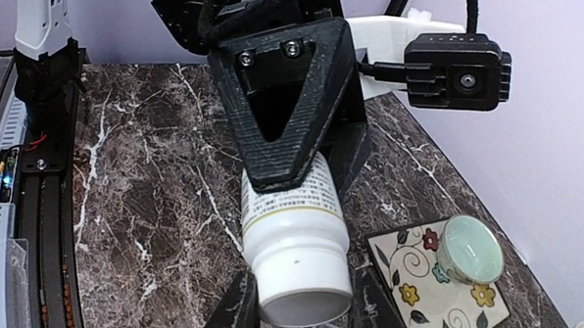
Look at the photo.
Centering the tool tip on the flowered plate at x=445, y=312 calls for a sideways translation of 20.0 centimetres right.
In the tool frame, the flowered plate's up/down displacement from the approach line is 33.0 centimetres down.
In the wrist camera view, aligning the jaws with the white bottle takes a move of 0.2 centimetres left and 1.8 centimetres up.
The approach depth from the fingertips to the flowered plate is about 16.9 centimetres.
